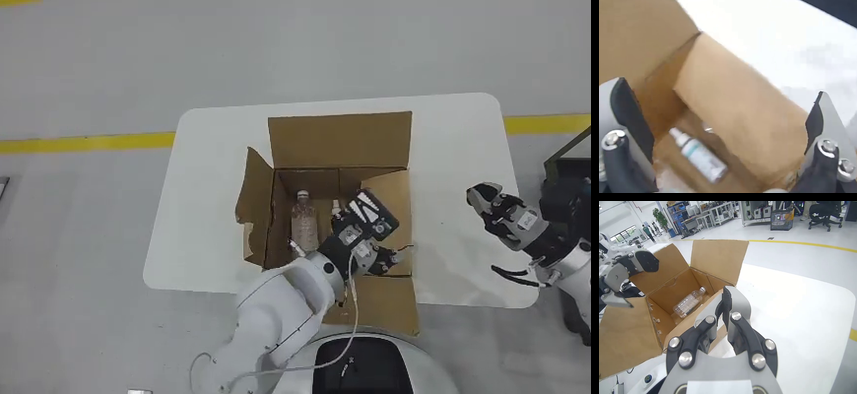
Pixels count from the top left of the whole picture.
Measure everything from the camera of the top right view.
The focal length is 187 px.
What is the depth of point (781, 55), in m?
0.442
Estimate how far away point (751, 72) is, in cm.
27.2
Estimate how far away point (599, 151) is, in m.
0.080
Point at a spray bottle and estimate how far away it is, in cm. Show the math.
Pixel: (701, 155)
Edges: (689, 161), (704, 144)
Apparent size = √((704 − 689)² + (161 − 144)²) = 23 px
True size ≈ 4.1 cm
Distance = focal length × true size ÷ apparent size = 187 × 4.1 ÷ 23 = 33.3 cm
